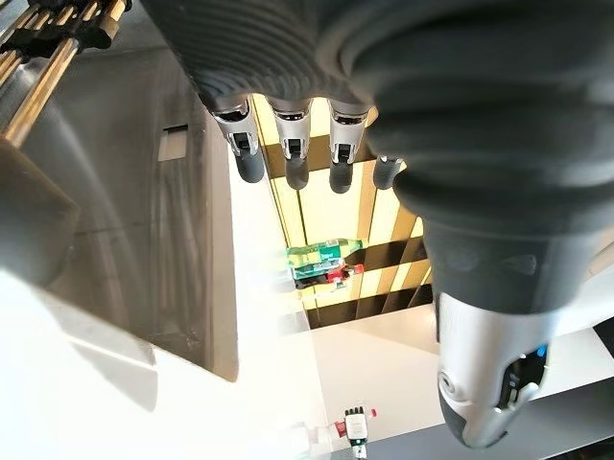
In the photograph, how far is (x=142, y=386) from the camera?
0.072 meters

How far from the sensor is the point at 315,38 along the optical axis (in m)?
0.063

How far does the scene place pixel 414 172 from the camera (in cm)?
6.5

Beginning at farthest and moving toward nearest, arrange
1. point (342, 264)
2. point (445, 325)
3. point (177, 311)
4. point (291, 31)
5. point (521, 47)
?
1. point (342, 264)
2. point (177, 311)
3. point (445, 325)
4. point (291, 31)
5. point (521, 47)

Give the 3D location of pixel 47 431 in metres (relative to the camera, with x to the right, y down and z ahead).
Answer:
(-0.042, 0.029, 0.047)

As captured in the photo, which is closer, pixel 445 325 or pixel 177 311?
pixel 445 325

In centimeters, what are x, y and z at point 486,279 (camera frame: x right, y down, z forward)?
(4.0, 0.7, 7.0)

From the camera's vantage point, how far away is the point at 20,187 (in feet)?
0.263

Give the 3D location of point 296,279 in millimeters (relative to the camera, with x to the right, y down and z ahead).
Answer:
(-51, 96, 907)

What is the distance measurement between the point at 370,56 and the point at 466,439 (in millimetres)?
167

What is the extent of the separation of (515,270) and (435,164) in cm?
3.0

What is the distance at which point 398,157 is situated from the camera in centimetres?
6.6

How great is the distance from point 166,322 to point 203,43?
13.1cm

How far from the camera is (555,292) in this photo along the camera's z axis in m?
0.066

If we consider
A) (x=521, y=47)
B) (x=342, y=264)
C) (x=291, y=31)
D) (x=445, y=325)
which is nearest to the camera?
(x=521, y=47)

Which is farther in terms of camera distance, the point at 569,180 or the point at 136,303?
the point at 136,303

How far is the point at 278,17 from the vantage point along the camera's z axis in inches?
2.45

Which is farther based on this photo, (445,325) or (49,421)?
(445,325)

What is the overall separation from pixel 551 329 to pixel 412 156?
57 mm

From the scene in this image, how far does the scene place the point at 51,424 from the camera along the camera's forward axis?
0.048 m

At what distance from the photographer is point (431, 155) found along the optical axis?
0.059m

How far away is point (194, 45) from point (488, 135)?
0.229 feet

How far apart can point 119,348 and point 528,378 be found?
0.389ft
